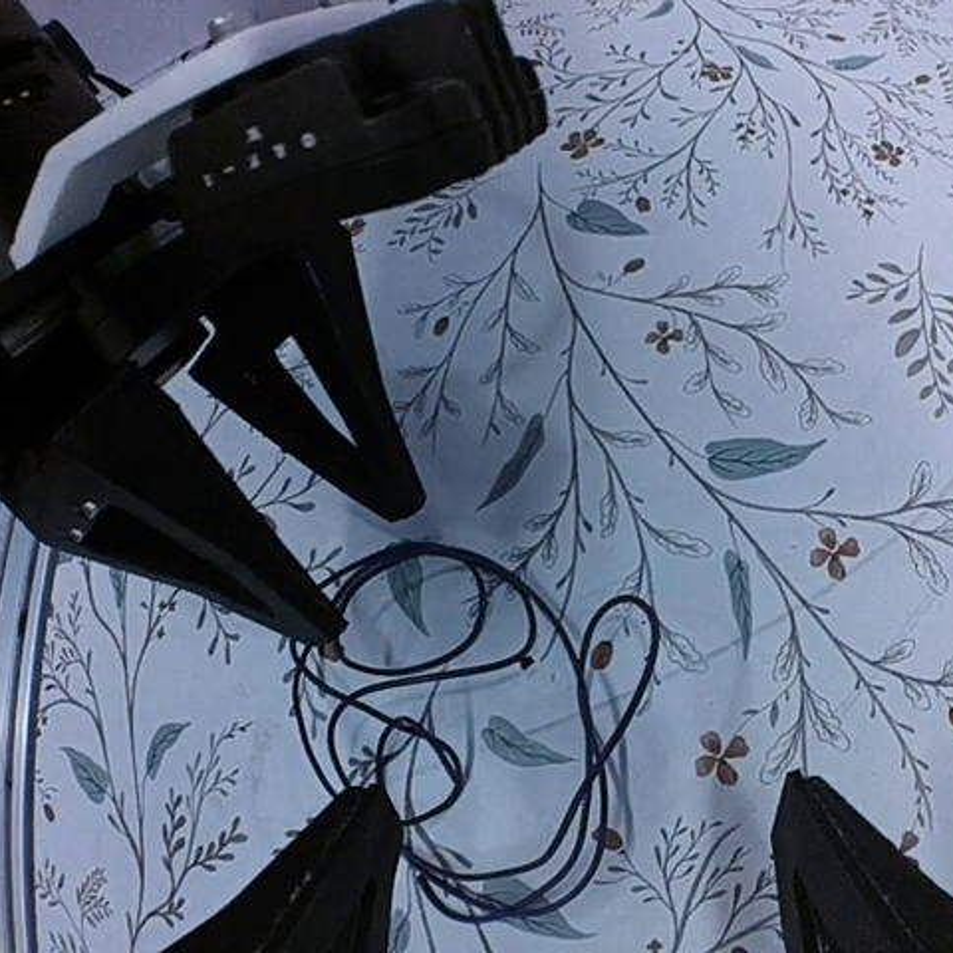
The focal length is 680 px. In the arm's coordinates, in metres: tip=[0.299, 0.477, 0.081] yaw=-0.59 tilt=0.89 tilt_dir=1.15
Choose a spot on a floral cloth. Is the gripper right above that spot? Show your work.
Floral cloth: pixel (811, 352)
Going straight down, the gripper lands at: (641, 796)
Error right in the image ≈ 0.062 m
Error up in the image ≈ 0.125 m
Image right, in the arm's axes = (cos(yaw), sin(yaw)) = (cos(-0.59), sin(-0.59)) = (0.831, -0.556)
Image up, in the arm's axes = (-sin(yaw), cos(yaw)) = (0.556, 0.831)
Move = error right × image right + error up × image up = 0.062 × (0.831, -0.556) + 0.125 × (0.556, 0.831) = (0.121, 0.069) m
Goal = tip + move = (0.299, 0.477) + (0.121, 0.069) = (0.420, 0.546) m
Distance to move = √(0.121² + 0.069²) = 0.139 m
Lined up (within 0.02 m)? 0.139 ≥ 0.02, so no
